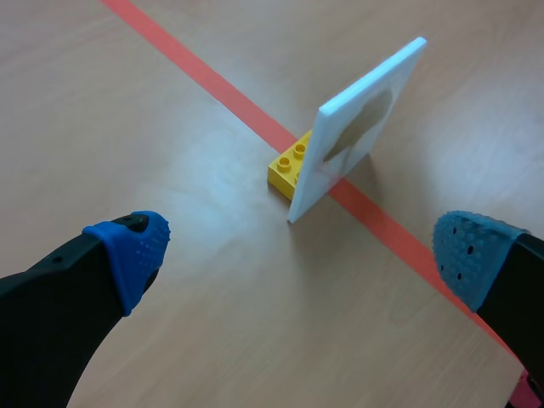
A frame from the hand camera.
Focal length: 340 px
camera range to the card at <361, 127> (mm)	187
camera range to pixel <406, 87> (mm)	277
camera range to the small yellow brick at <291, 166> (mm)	221
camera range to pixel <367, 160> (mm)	247
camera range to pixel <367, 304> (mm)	208
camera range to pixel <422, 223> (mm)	232
